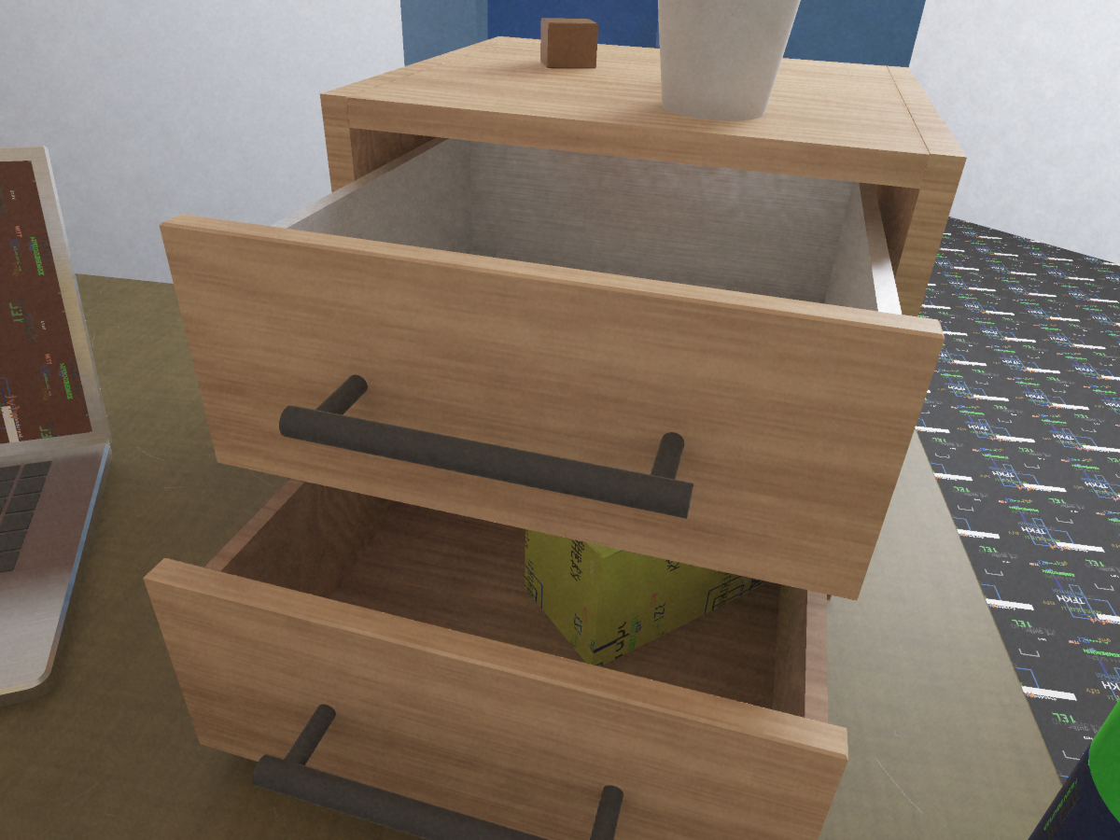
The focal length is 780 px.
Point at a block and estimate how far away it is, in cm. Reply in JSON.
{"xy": [568, 43], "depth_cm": 48.3}
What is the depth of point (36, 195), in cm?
51.2
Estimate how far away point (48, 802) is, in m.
0.346
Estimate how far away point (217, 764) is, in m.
0.364
